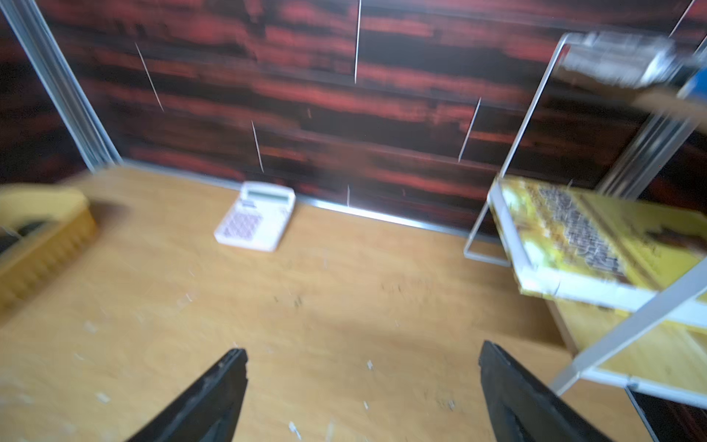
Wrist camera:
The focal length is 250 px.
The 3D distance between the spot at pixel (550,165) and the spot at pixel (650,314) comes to 41cm.
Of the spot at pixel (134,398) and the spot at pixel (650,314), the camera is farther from the spot at pixel (134,398).
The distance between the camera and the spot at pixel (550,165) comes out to 49cm.
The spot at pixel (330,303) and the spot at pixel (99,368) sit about 29cm from each other.
